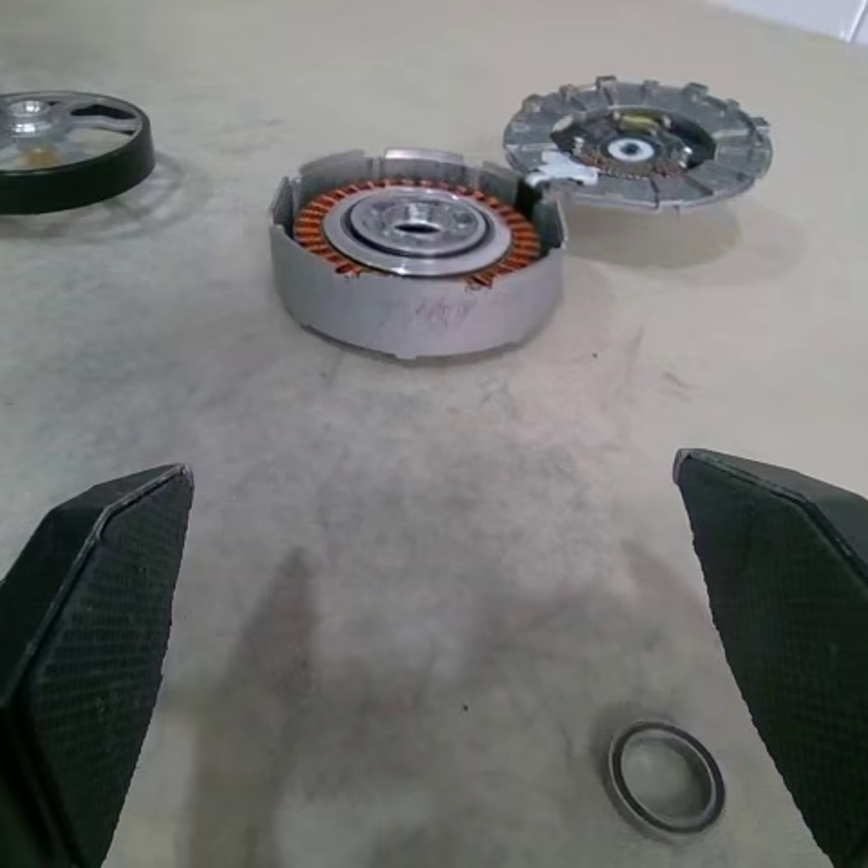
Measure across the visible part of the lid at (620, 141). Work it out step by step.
Physical size ≈ 9.3 cm
Opposite edges: (506, 132), (770, 154)
Size in the image = √((770 - 506)² + (154 - 132)²) = 265 px
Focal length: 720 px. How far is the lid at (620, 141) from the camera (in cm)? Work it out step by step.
Depth = focal length × physical size / size in the image = 720 × 9.3 / 265 = 25.3 cm
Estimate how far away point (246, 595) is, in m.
0.145
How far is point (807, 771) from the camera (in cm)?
7.2
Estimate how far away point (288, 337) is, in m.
0.211
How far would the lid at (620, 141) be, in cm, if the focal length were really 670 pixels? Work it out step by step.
Depth = focal length × physical size / size in the image = 670 × 9.3 / 265 = 23.5 cm
